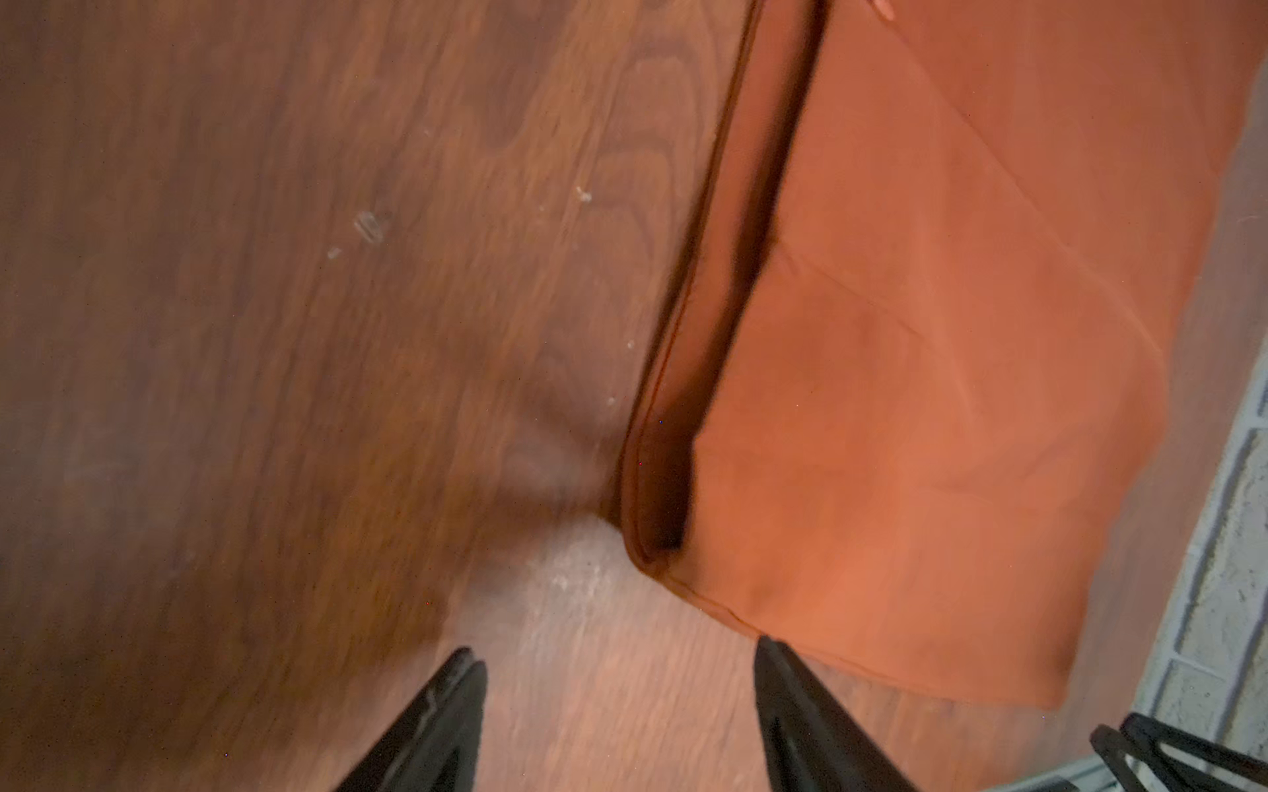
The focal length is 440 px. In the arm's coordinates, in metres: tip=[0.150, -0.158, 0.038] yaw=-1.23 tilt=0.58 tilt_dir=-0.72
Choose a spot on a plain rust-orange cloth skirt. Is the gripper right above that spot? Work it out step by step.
Plain rust-orange cloth skirt: at (895, 433)
Going straight down, the gripper lands at: (575, 589)
Gap right in the picture ≈ 0.116 m
Gap up in the picture ≈ 0.029 m
Picture right, in the arm's axes = (cos(yaw), sin(yaw)) = (cos(-1.23), sin(-1.23)) = (0.334, -0.942)
Picture up, in the arm's axes = (-sin(yaw), cos(yaw)) = (0.942, 0.334)
Move = gap right × picture right + gap up × picture up = 0.116 × (0.334, -0.942) + 0.029 × (0.942, 0.334) = (0.066, -0.100) m
Target = tip + move = (0.150, -0.158) + (0.066, -0.100) = (0.216, -0.258) m
Length of the move = √(0.066² + (-0.100)²) = 0.120 m
Lined up (within 0.02 m)? 0.120 ≥ 0.02, so no
